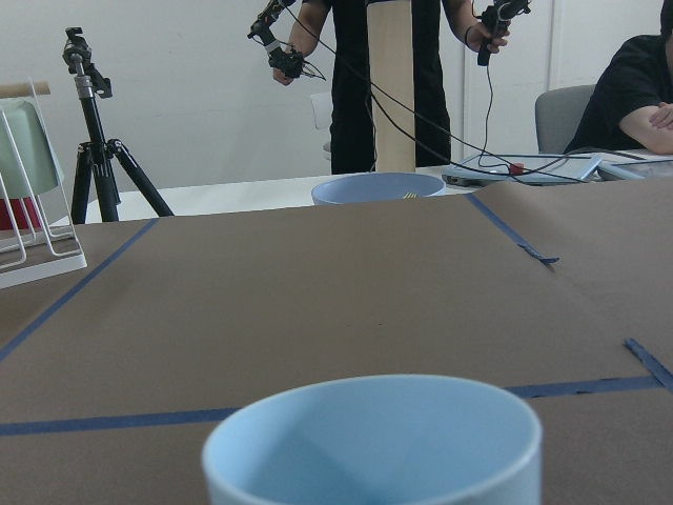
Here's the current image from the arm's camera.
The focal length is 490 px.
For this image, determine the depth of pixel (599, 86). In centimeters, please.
About 138 centimeters
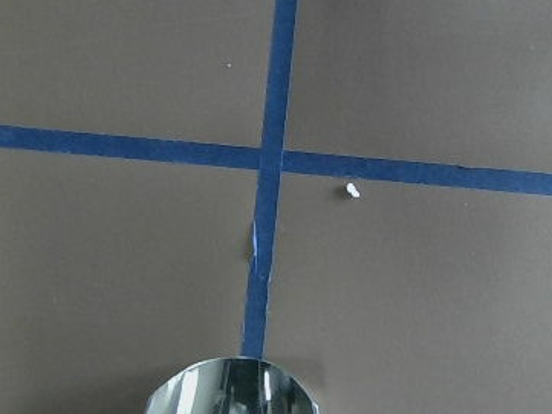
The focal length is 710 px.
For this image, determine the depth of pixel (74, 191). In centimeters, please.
About 33 centimeters
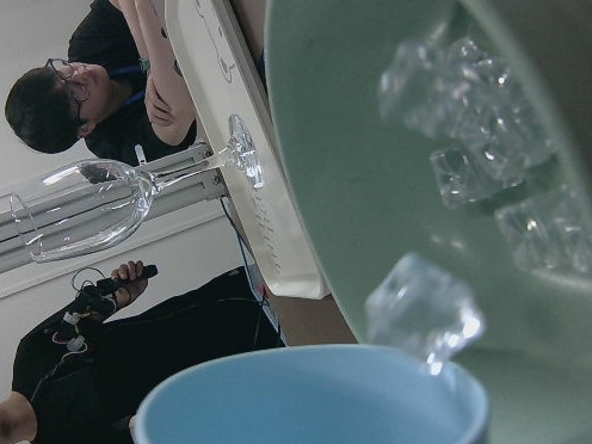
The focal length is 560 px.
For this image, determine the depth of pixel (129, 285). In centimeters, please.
About 142 centimeters
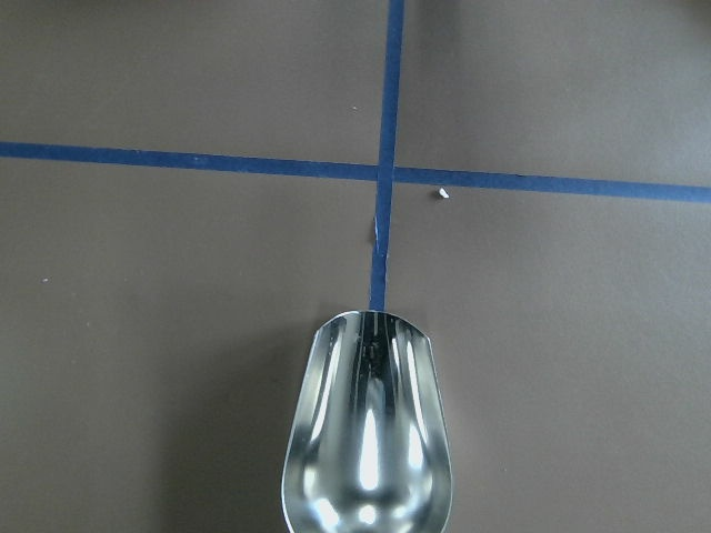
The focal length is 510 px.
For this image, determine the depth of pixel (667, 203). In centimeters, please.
About 33 centimeters
